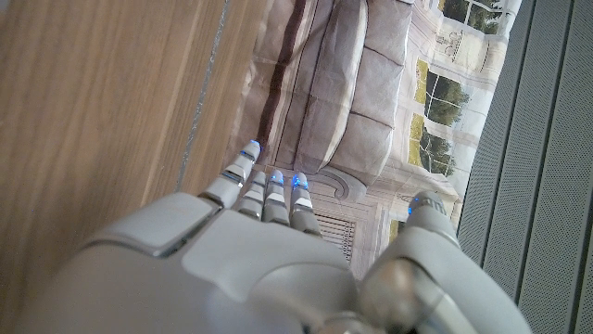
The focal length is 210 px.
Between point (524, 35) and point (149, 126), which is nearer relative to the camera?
point (149, 126)

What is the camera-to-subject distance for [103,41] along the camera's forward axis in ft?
0.479

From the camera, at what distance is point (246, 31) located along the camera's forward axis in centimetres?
48.2

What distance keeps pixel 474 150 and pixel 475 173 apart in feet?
2.898

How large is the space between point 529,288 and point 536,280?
5.0 centimetres

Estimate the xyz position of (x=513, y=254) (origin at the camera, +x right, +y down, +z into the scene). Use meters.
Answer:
(1.194, 0.413, 1.159)

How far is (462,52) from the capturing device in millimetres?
728

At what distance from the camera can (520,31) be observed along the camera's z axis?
4.529 feet

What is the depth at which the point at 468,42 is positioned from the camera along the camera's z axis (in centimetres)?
72.9

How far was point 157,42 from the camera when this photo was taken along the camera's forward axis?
201 millimetres

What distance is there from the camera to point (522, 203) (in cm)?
117.8

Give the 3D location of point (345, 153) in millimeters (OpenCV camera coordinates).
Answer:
(128, -55, 589)

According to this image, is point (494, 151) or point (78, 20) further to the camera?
point (494, 151)

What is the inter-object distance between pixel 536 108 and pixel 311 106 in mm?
1518

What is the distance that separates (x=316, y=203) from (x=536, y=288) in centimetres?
130.2

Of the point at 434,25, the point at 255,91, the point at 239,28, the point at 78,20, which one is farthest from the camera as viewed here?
the point at 434,25

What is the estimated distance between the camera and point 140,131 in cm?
21.0

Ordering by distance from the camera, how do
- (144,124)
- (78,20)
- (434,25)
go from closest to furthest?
(78,20)
(144,124)
(434,25)

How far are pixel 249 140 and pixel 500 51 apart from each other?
90.9cm

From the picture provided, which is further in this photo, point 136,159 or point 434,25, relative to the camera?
point 434,25

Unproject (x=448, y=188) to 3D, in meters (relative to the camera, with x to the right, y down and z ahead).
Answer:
(0.494, 0.044, 0.688)

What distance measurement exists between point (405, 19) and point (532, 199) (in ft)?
4.026

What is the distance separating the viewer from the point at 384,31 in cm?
61.4
